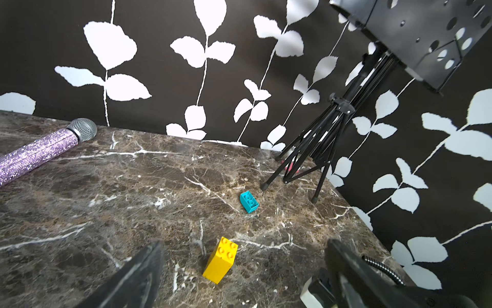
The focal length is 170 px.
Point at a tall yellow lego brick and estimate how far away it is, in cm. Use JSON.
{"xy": [221, 260], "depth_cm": 27.2}
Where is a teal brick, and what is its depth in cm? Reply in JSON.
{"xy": [248, 202], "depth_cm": 45.9}
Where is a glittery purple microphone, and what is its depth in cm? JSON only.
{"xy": [40, 152], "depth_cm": 31.9}
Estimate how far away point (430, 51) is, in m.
0.372
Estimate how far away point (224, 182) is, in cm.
50.7
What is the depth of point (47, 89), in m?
0.413
